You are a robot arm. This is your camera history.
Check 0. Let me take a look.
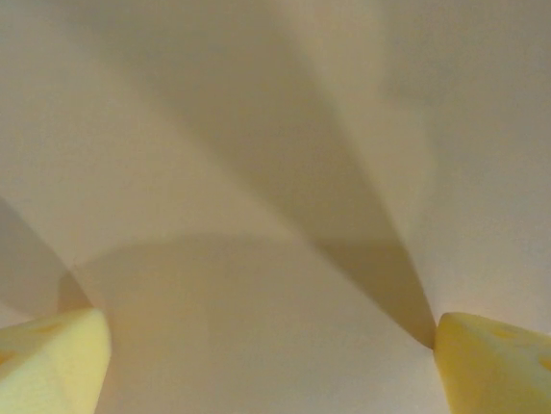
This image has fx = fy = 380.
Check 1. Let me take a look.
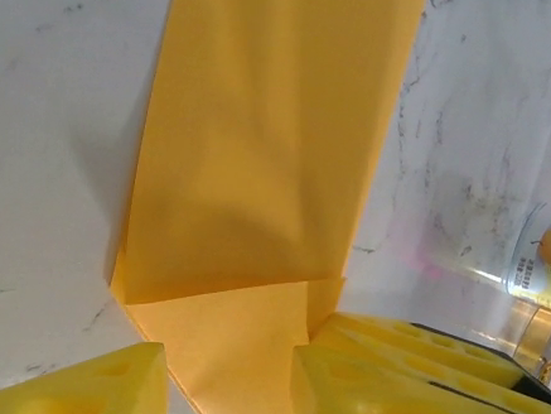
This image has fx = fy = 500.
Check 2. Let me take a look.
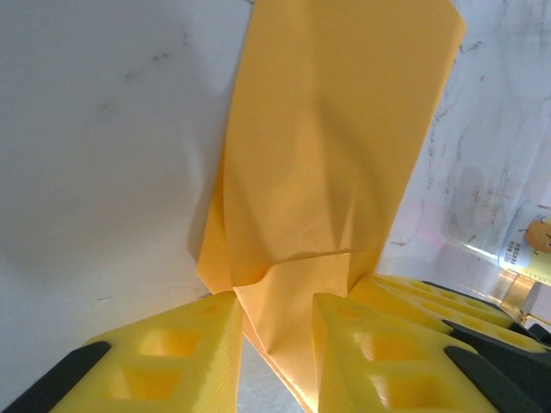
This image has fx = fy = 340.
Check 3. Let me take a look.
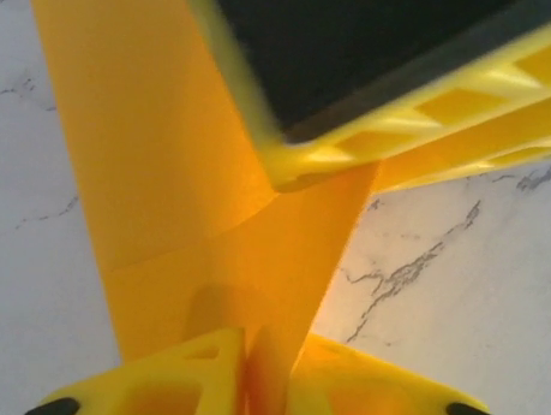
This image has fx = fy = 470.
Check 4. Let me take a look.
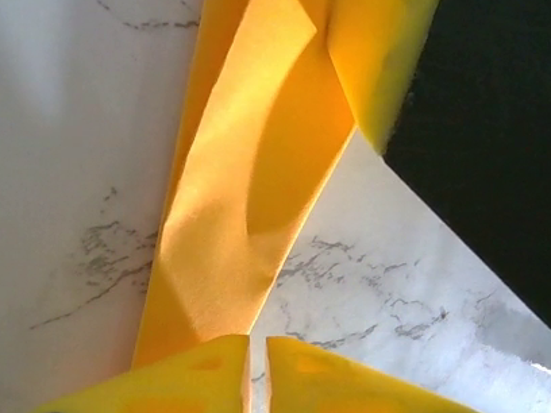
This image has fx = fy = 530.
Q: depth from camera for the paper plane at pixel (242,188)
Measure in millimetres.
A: 94mm
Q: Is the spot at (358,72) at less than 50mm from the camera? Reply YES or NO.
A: NO
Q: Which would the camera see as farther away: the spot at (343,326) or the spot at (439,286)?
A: the spot at (439,286)
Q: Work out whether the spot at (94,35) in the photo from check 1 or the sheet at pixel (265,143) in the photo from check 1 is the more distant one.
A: the sheet at pixel (265,143) in the photo from check 1
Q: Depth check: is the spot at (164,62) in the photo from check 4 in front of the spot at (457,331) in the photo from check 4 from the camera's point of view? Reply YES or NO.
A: YES
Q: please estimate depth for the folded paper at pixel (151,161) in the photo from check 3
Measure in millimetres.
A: 113mm
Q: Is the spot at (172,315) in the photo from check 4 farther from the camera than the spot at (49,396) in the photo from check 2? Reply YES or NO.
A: YES
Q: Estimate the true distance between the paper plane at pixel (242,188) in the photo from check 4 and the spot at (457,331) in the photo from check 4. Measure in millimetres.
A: 113mm
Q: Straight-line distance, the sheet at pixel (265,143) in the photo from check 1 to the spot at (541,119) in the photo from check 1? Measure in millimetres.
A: 264mm
